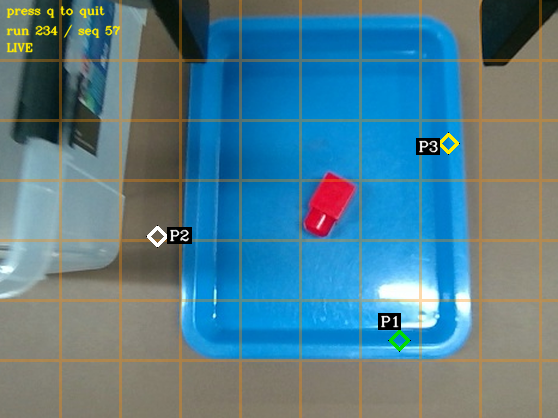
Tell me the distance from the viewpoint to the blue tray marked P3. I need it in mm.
439
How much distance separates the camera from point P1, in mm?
418
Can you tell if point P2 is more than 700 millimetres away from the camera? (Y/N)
N
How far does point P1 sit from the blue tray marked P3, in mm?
194
